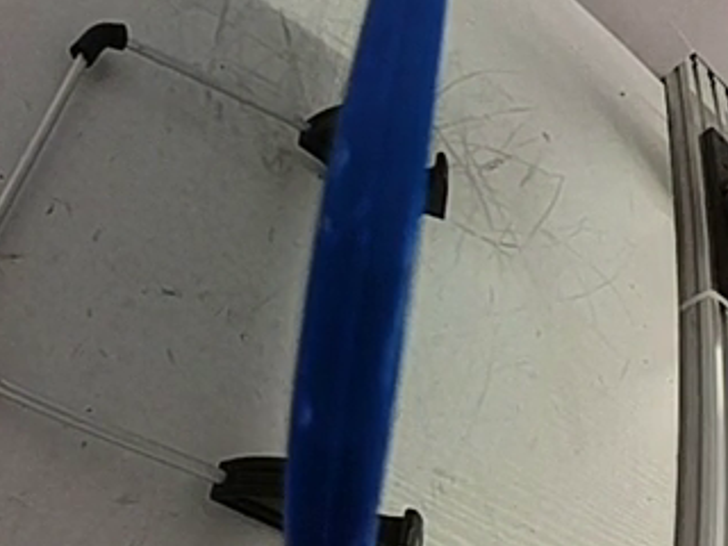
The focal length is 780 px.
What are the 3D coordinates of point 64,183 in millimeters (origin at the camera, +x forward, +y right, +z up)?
(258, -105, 30)

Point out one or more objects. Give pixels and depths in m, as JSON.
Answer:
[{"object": "rail", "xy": [722, 419], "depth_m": 0.426}, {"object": "whiteboard", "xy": [362, 283], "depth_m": 0.056}]

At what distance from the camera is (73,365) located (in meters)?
0.231

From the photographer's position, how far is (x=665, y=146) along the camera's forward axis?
0.593m

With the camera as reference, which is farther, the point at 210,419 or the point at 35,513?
the point at 210,419

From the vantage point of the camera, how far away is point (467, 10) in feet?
1.639

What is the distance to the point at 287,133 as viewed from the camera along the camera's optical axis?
13.28 inches

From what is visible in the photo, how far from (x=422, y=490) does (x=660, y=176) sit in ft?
1.223

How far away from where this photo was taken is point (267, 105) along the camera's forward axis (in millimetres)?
338

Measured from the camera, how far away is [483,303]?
36.1 cm

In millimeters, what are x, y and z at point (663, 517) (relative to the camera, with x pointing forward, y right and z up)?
(370, 154, -129)

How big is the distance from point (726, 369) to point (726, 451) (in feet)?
0.203

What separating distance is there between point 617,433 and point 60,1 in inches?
13.15

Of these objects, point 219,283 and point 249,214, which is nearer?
point 219,283

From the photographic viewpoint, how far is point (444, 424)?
12.29 inches

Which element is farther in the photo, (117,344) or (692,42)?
(692,42)

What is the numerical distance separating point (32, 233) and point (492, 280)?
218mm

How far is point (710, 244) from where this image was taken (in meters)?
0.513
